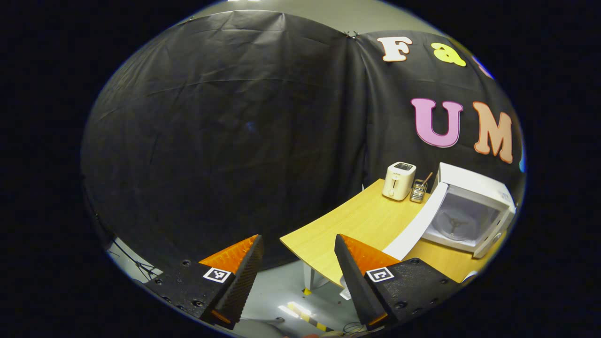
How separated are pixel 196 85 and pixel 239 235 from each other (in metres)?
0.696

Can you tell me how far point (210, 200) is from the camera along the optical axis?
1.544ft

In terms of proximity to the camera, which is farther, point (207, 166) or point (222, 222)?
point (222, 222)

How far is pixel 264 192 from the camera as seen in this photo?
586mm

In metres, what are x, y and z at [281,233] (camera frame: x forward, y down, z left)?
(0.685, 0.348, 0.096)

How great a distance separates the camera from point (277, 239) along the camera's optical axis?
68.2 centimetres

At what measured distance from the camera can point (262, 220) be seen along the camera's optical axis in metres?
0.610

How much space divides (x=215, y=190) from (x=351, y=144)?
0.757 m

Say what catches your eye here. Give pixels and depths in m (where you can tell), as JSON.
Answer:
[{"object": "toaster", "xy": [399, 180], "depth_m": 0.560}, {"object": "floor", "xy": [291, 290]}]

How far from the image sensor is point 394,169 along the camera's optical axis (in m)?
0.584

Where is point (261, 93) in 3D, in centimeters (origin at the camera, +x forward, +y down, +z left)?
(47.6, -33.5, 14.6)

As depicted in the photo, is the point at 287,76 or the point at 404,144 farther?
the point at 404,144

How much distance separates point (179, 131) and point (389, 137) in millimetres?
1032

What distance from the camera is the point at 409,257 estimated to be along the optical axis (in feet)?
0.915

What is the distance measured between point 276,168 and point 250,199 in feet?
0.580

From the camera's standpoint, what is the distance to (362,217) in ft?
1.671

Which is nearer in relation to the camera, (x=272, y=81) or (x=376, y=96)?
(x=272, y=81)

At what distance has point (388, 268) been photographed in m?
0.062
